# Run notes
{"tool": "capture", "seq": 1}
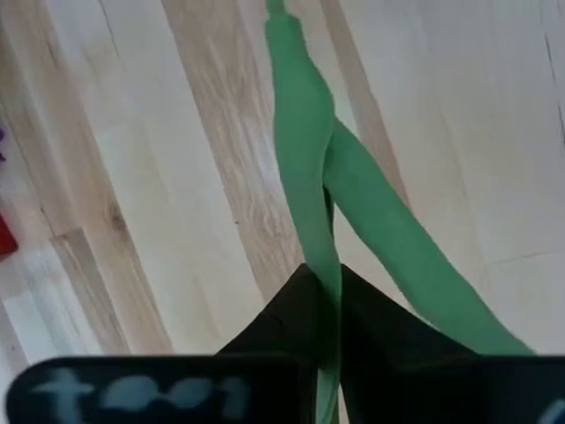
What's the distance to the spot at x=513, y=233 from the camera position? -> 187mm
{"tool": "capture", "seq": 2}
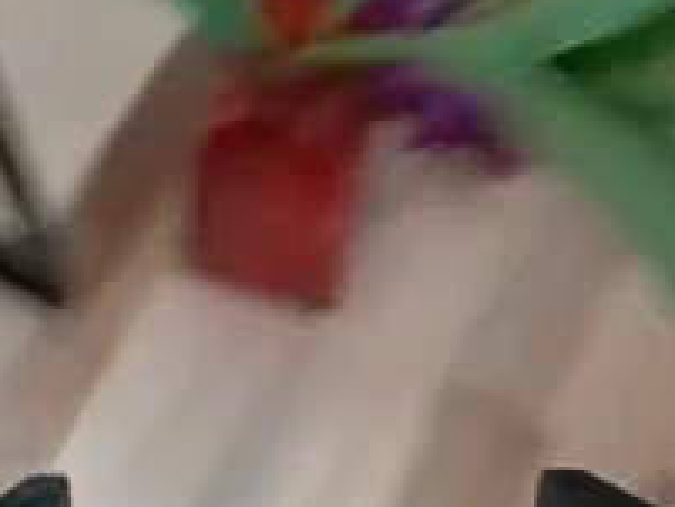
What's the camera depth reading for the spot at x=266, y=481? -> 324mm
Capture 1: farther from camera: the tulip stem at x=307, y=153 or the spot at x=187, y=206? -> the spot at x=187, y=206
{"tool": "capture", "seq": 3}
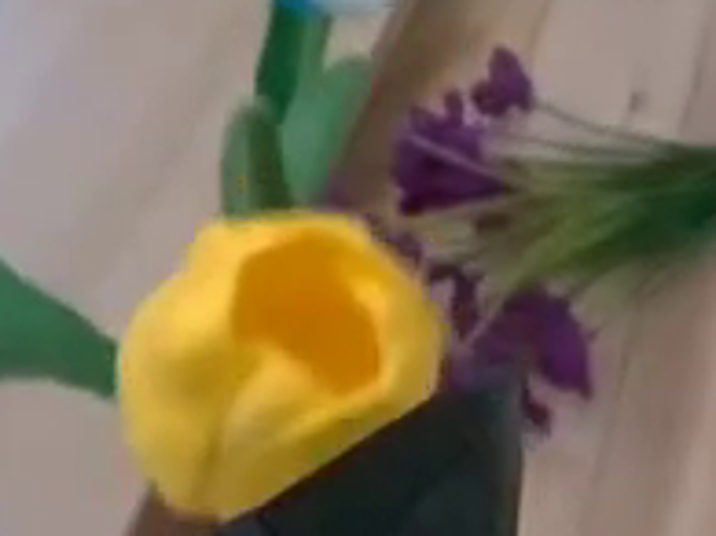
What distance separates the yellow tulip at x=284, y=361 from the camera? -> 126mm
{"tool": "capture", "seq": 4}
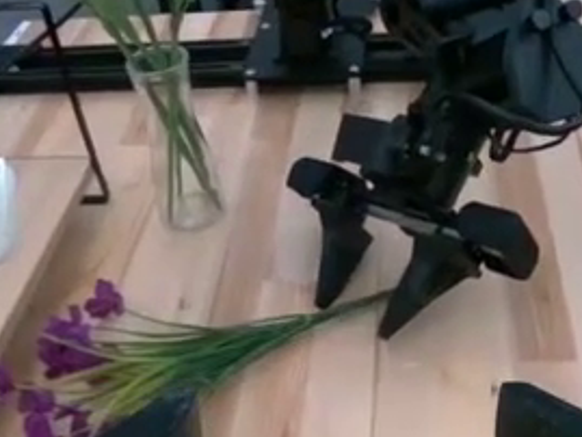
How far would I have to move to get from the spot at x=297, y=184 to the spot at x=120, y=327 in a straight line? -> 169mm
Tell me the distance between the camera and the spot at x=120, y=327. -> 513mm
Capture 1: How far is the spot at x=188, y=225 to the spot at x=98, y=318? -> 132mm
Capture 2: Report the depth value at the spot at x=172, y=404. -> 332mm
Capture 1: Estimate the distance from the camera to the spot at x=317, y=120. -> 92mm
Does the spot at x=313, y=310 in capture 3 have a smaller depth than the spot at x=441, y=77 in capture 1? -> yes
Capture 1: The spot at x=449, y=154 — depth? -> 189mm
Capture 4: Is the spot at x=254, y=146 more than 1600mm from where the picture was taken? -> no
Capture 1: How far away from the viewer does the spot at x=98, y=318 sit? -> 316mm
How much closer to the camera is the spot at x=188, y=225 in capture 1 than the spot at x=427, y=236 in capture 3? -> 227mm
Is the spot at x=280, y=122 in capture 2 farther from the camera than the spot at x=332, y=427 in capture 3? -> yes
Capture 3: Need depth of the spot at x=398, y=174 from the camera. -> 507mm
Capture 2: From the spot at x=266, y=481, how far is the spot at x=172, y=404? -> 38mm
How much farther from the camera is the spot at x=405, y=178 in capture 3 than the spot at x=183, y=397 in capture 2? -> 172mm
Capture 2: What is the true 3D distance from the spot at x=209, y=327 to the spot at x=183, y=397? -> 25mm
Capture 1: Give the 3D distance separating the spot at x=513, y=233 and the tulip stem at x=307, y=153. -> 147mm
